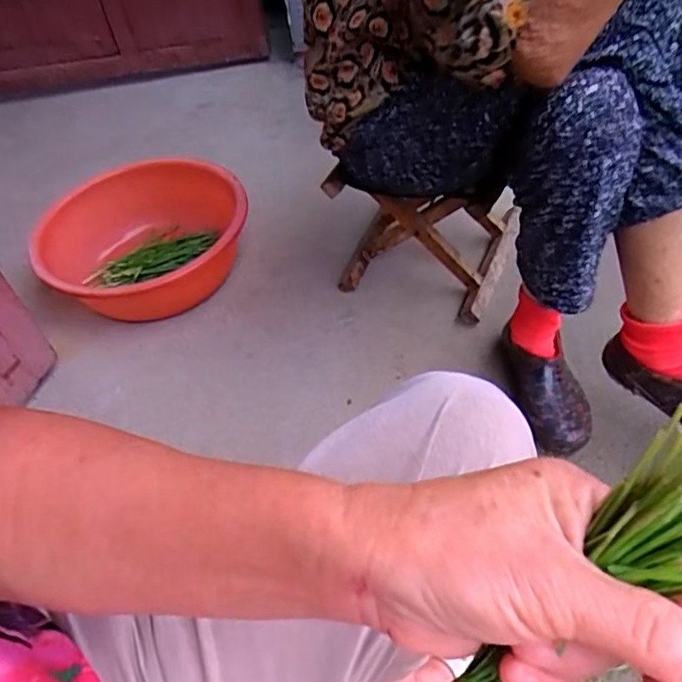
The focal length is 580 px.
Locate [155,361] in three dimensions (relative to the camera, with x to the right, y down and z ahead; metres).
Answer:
(-0.331, 0.037, 1.040)

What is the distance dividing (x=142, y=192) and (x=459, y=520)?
1143mm

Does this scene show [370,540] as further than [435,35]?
No

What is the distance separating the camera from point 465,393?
13.95 inches

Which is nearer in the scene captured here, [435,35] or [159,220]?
[435,35]

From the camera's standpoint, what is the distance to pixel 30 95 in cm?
196.1

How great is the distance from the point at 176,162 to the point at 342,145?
0.532 metres

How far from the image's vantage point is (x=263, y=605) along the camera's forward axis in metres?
0.211

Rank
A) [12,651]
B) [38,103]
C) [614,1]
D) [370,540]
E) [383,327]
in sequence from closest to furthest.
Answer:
[370,540]
[12,651]
[614,1]
[383,327]
[38,103]

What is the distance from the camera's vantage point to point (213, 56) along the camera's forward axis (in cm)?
179.7

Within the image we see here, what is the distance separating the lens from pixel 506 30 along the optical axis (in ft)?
1.507

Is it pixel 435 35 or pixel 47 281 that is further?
pixel 47 281

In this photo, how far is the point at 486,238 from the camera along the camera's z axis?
1056mm

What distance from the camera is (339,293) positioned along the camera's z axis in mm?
1022

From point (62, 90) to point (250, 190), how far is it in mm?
1134

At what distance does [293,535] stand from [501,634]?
0.068m

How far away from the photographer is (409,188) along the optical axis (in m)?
0.772

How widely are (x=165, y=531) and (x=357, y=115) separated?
609 millimetres

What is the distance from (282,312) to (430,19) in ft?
1.970

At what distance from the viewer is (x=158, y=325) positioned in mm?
1057

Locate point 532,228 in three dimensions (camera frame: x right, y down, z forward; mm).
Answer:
(201, -118, 613)

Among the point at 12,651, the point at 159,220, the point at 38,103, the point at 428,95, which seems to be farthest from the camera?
the point at 38,103

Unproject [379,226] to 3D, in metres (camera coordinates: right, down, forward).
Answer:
(0.072, -0.213, 1.082)
